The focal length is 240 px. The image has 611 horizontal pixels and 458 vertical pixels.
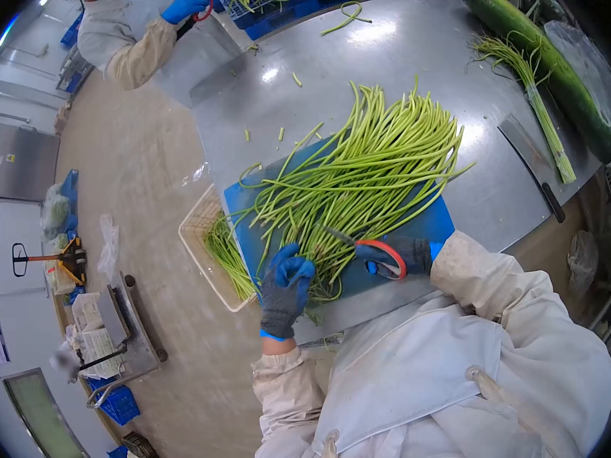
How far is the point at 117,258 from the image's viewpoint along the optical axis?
203.1 cm

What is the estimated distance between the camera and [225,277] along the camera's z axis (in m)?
1.32

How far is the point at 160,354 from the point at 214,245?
1.29m

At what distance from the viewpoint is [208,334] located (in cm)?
160.9

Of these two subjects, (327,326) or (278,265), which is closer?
(278,265)

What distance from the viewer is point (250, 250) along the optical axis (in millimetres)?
539

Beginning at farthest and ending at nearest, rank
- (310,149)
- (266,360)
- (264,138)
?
(264,138) > (310,149) > (266,360)

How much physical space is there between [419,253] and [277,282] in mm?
225

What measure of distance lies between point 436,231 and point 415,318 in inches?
8.98

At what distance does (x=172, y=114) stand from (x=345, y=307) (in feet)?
7.63

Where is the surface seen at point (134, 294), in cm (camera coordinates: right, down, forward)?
(-172.5, 64.2, 184.7)

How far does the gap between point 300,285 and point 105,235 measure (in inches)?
113.94

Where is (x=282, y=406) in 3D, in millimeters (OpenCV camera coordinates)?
(-34, 270, 285)

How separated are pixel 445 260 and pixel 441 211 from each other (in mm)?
179

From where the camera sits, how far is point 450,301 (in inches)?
12.69

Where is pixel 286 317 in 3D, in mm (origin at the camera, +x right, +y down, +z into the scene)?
(-27, 132, 333)

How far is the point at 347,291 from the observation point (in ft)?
1.61

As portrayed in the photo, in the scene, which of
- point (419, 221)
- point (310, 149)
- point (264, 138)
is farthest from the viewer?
point (264, 138)

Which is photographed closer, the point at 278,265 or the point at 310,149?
the point at 278,265

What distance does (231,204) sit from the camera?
1.863 feet

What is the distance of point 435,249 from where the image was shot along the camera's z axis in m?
0.31

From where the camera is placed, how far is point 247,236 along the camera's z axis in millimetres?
541

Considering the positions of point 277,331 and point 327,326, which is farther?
point 327,326
